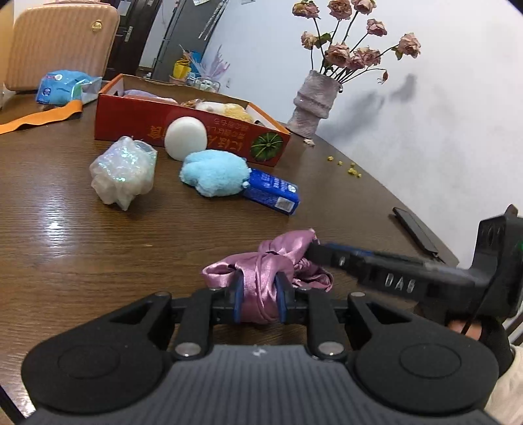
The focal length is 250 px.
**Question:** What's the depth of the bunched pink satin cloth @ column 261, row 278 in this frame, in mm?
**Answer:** Maybe 142 mm.

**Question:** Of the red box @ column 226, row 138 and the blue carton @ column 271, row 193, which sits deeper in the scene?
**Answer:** the red box

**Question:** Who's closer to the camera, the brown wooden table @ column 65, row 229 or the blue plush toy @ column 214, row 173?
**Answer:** The brown wooden table is in front.

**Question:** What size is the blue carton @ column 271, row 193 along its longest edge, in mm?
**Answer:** around 76 mm

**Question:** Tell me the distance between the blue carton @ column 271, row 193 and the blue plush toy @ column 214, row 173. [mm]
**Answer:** Approximately 79 mm.

